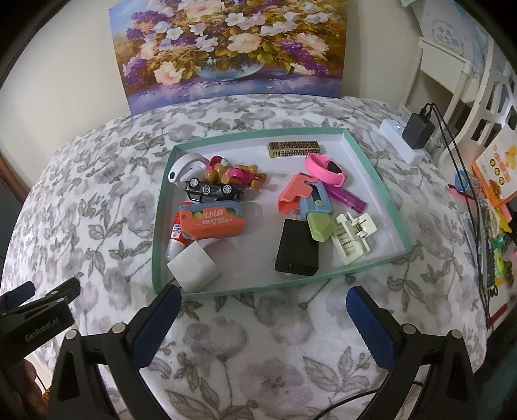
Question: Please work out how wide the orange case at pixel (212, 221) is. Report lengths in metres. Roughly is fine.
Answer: About 0.04 m, judging by the image.

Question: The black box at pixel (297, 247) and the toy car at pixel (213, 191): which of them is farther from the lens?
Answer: I'd go with the toy car.

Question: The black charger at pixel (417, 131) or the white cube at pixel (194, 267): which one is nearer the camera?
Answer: Closer: the white cube

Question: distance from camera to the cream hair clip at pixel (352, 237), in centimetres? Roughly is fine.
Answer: Looks like 18 cm.

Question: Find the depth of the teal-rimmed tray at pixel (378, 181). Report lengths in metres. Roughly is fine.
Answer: 0.24 m, roughly.

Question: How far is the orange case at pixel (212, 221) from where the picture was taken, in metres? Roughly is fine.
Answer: Somewhere near 0.20 m.

